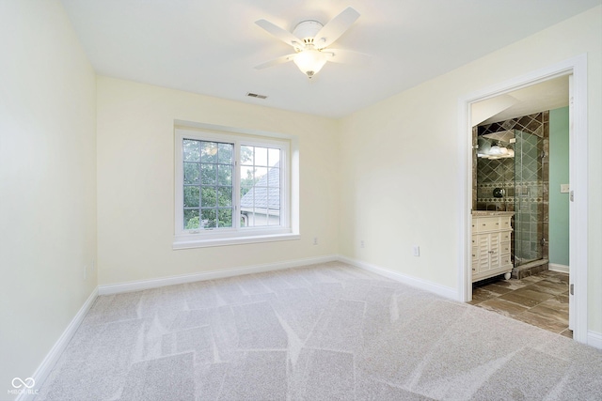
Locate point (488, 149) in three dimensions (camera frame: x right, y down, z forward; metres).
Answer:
(3.06, -0.83, 4.30)

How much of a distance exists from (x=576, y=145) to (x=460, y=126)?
0.95m

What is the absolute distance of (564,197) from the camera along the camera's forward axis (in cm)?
392

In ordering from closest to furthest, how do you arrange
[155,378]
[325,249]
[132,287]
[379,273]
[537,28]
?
[155,378] → [537,28] → [132,287] → [379,273] → [325,249]

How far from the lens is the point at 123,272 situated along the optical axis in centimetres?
306

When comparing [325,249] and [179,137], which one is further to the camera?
[325,249]

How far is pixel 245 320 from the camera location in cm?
234

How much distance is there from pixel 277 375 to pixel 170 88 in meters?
3.34

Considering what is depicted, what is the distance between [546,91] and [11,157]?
16.4ft

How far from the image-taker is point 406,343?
1965mm

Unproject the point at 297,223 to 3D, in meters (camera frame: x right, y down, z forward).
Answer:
(-0.05, 0.38, 4.32)

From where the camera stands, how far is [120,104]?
120 inches

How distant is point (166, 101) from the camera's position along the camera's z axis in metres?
3.30

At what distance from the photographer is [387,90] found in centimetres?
338

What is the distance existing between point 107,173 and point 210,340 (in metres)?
2.25

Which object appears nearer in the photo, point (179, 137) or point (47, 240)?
point (47, 240)

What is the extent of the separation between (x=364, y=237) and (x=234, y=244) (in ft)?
6.38

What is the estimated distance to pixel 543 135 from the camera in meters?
4.13

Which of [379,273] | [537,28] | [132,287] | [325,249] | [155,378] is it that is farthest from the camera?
[325,249]

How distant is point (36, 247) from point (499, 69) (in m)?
3.81

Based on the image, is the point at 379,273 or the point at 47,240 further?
the point at 379,273

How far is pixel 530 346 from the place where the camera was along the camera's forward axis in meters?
1.92

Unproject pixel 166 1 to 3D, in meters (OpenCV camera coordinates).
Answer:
(-0.94, -1.39, 1.84)
